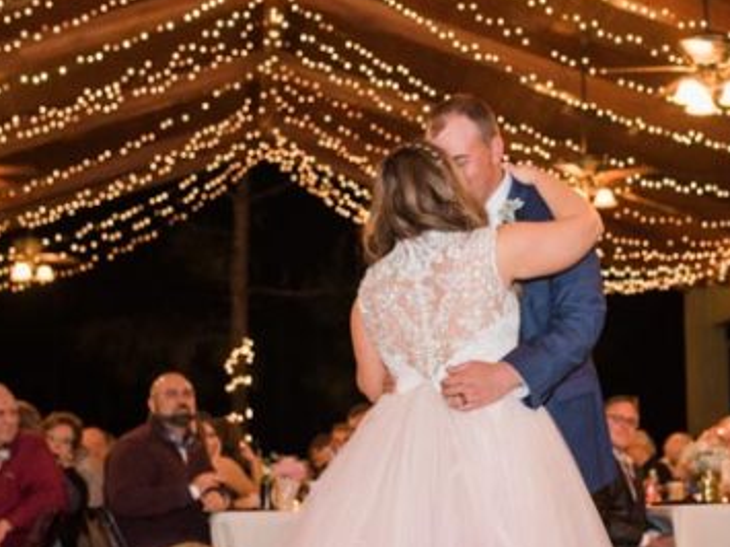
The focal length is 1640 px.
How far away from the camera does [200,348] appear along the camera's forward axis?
19.6 m

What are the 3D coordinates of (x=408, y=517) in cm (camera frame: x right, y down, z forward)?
(8, 44, 293)

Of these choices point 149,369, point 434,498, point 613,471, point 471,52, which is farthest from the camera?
point 149,369

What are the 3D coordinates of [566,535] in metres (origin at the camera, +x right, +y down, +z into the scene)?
(0.36, 0.47, 2.90)

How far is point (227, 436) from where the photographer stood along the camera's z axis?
880 cm

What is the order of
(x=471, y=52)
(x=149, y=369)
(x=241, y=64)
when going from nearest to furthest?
(x=471, y=52)
(x=241, y=64)
(x=149, y=369)

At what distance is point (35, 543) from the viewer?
20.1 feet

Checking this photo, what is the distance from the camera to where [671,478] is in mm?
9911

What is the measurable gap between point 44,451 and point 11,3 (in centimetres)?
458

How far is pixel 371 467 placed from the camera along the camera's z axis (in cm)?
301

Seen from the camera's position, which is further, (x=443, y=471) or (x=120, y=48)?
(x=120, y=48)

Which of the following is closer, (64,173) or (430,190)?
(430,190)

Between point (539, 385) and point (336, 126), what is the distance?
12570mm

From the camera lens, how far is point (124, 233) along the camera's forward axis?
19.8m

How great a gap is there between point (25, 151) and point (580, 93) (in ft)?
16.9

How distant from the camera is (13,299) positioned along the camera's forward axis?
19897 mm

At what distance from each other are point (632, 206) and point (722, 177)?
1593 mm

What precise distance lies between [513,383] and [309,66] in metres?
10.7

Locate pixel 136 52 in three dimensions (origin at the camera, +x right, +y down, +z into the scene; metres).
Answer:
(-1.67, -1.62, 12.20)

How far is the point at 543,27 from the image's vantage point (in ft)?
35.5

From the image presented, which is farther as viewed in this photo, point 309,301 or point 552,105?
point 309,301

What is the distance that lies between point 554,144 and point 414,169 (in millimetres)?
10362

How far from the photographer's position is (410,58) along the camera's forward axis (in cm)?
1234
